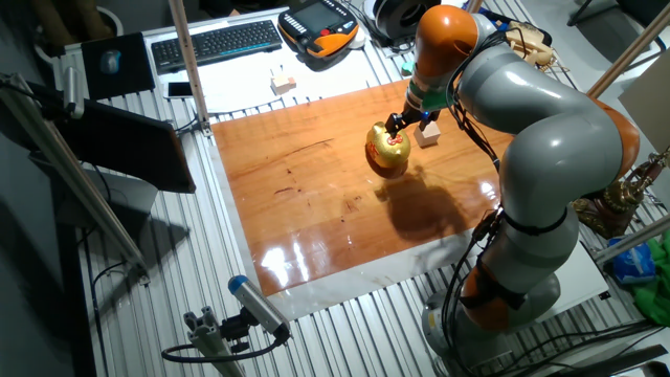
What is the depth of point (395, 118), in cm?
123.3
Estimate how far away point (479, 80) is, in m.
0.854
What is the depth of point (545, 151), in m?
0.700
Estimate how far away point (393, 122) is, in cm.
124.4
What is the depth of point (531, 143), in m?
0.715
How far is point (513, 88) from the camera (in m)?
0.816
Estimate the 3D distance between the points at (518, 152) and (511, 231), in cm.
18.9
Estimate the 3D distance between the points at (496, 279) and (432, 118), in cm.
53.8
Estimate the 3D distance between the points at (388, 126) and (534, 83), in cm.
50.6
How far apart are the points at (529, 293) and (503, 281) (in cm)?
5.5
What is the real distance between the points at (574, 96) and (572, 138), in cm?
12.1
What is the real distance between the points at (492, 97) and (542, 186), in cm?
20.2
